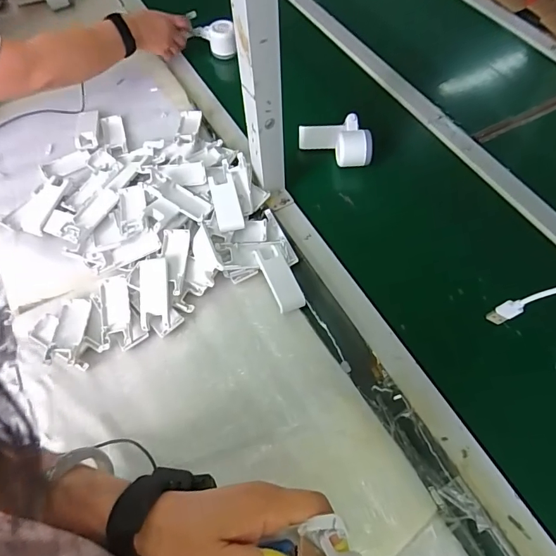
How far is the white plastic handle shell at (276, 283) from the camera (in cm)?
59.7
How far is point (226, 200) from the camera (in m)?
0.65
